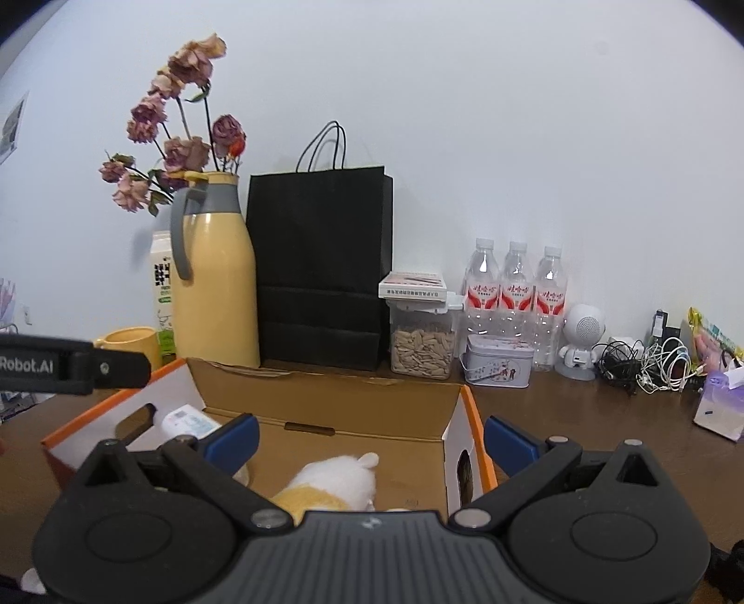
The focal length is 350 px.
A grasp on the box near (x=494, y=361) requires a jaw opening of about 7.5 cm.
The box near (x=494, y=361) appears at a camera distance of 50.3 cm.
